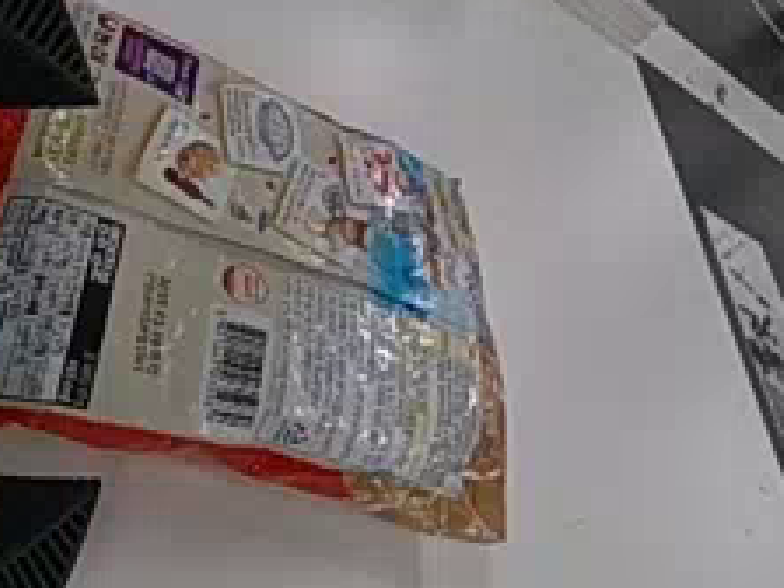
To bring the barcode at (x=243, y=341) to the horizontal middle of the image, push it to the right.
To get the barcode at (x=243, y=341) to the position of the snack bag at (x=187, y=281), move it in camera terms 1.7 cm left, 1.8 cm up and 0.1 cm forward.
